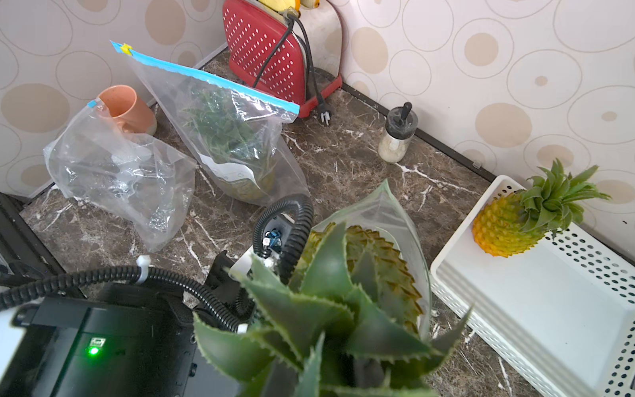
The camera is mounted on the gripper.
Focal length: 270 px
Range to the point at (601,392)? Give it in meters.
0.427 meters
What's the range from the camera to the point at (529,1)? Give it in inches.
15.3 inches
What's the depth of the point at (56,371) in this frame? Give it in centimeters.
16.3 centimeters
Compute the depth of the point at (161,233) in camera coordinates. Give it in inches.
20.5 inches
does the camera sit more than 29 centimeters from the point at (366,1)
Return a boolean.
true
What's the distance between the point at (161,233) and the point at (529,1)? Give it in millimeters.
712 millimeters
